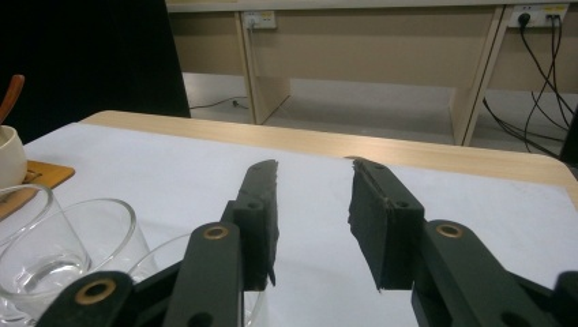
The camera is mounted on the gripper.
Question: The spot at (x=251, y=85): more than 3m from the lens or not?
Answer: no

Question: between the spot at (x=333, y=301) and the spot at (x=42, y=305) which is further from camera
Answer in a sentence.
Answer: The spot at (x=333, y=301) is the more distant one.

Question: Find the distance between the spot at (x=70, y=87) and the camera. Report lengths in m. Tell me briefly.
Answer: Looks like 1.18m.

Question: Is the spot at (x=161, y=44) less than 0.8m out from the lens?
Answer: no

